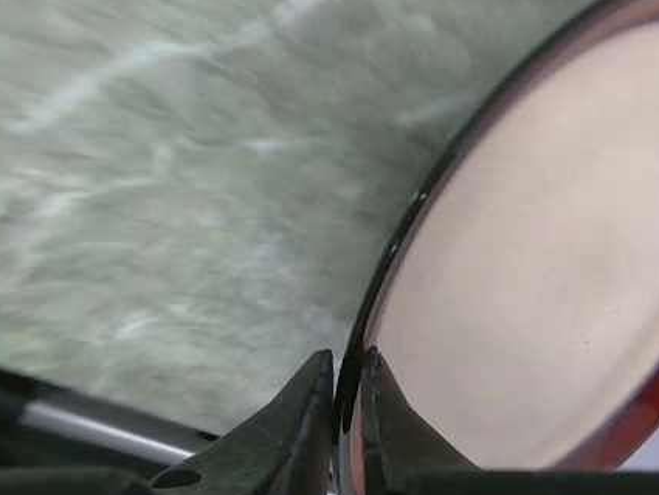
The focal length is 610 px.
- closer to viewer point (69, 464) vs point (400, 110): Point (400, 110).
- point (289, 413) distance from lens: 4 in.
- range offset point (269, 398) behind point (272, 149): 2 in.
- depth to point (569, 411): 9 in.
- point (222, 225) distance from viewpoint: 8 in.
